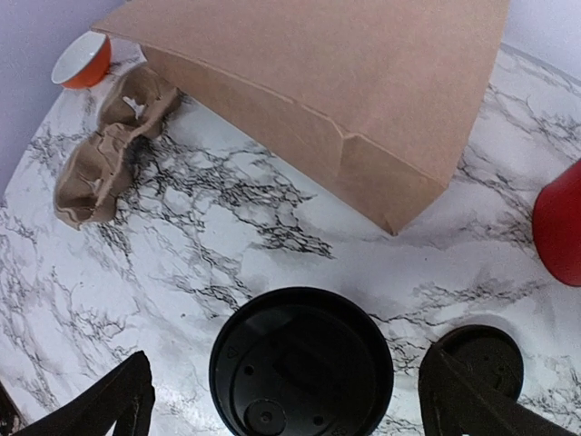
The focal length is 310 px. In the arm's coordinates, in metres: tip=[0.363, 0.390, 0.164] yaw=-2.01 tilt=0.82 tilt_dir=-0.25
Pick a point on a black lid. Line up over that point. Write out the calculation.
Black lid: pixel (301, 365)
Going straight down, the gripper lands at: (300, 362)
Error right in the image ≈ 0.000 m
Error up in the image ≈ -0.001 m
Image right, in the arm's axes = (cos(yaw), sin(yaw)) = (cos(-2.01), sin(-2.01)) = (-0.425, -0.905)
Image up, in the arm's axes = (-sin(yaw), cos(yaw)) = (0.905, -0.425)
Move = error right × image right + error up × image up = 0.000 × (-0.425, -0.905) + (-0.001) × (0.905, -0.425) = (-0.001, 0.000) m
Goal = tip + move = (0.363, 0.390) + (-0.001, 0.000) = (0.362, 0.390) m
Distance to move = √((-0.001)² + 0.000²) = 0.001 m
Lined up before the move (within 0.02 m)? 0.001 < 0.02, so yes
